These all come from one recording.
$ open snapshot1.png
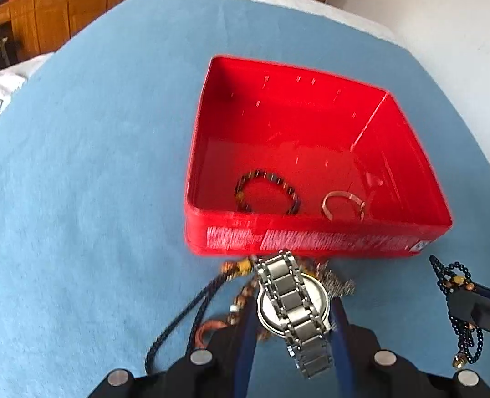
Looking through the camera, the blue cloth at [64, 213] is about 9.2 in away.
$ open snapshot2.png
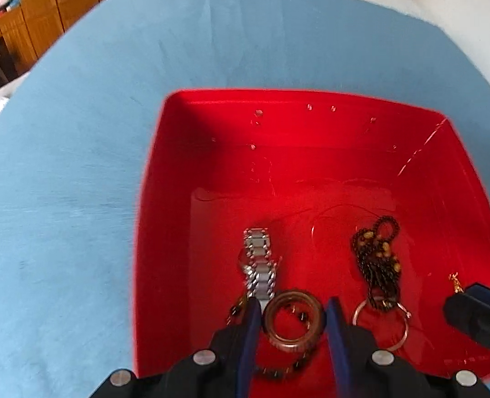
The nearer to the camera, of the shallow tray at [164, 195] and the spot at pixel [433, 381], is the spot at pixel [433, 381].
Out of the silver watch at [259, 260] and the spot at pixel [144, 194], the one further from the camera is the silver watch at [259, 260].
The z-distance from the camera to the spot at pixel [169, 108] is 7.7 in.
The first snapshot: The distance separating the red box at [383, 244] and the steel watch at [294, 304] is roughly 6.6 in.
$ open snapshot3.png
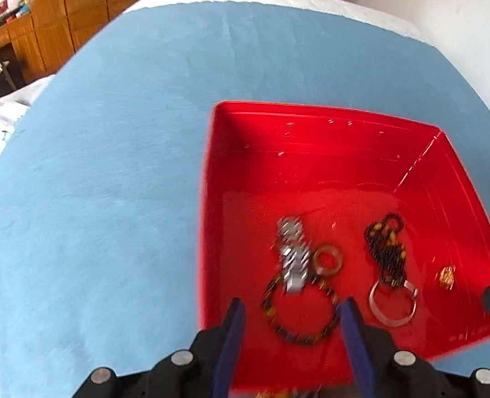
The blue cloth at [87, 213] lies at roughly 9.6 in from the camera.
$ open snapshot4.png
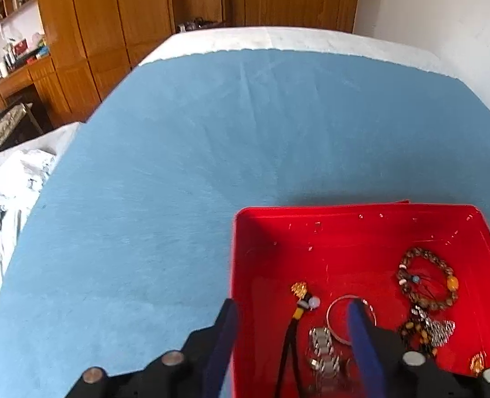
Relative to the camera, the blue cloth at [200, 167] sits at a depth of 15.2 in.
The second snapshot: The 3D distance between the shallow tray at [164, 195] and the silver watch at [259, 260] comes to 3.0 in.
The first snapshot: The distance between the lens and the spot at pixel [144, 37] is 18.1 in.
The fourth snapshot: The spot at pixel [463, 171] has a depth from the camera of 14.3 in.
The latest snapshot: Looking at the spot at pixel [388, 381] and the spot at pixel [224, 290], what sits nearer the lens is the spot at pixel [388, 381].
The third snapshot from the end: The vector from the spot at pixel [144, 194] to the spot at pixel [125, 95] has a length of 8.1 in.
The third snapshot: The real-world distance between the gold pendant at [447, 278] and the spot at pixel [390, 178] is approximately 4.9 in.
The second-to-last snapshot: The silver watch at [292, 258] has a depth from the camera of 8.0 in.
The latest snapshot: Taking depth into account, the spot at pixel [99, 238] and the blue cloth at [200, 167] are 6.4 in apart.
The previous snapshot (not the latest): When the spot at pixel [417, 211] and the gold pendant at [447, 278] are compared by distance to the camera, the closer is the gold pendant at [447, 278].
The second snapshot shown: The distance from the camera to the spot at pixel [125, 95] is 11.7 in.
